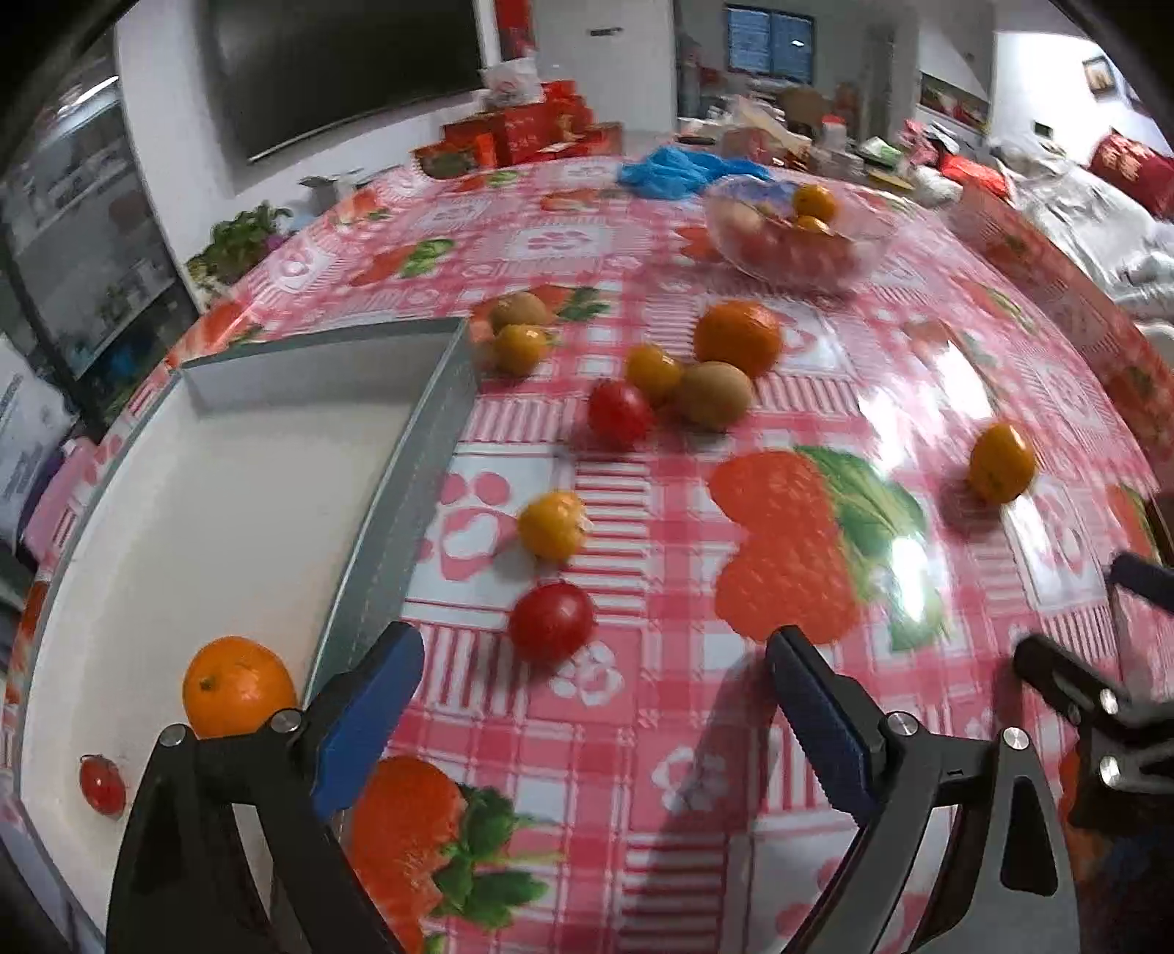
- Farther one, the yellow fruit at pixel (x=552, y=525) or the tray at pixel (x=271, y=501)? Tell me briefly.
- That's the tray.
- How wide is the yellow fruit at pixel (x=552, y=525) from the gripper's point of view? Tell me briefly.
- Approximately 21 mm.
- Could you tell me the width of the red cherry tomato at pixel (x=552, y=621)? Tell me briefly.
- Around 23 mm, I'd say.
- Along the viewing direction, how far away is the red cherry tomato at pixel (x=552, y=621)? Tell me briefly.
- 110 mm, roughly.
